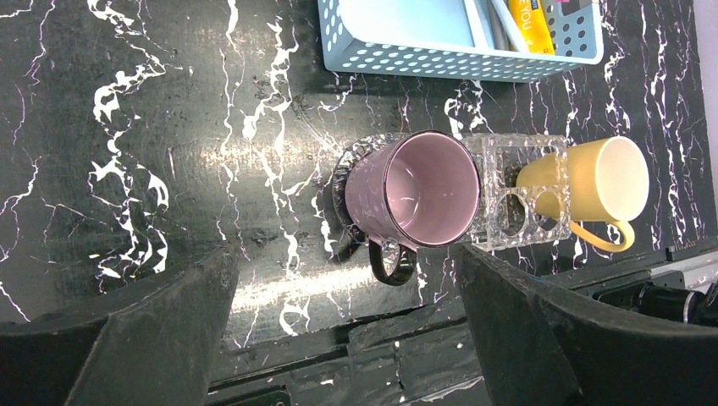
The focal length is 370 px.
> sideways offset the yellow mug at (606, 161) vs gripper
24.2 centimetres to the right
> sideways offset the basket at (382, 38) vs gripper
2.5 centimetres to the right
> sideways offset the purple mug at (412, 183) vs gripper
6.2 centimetres to the right
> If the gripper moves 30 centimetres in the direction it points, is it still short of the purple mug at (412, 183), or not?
no
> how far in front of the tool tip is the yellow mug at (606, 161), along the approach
16.9 centimetres
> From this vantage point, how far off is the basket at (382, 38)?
27.5 centimetres
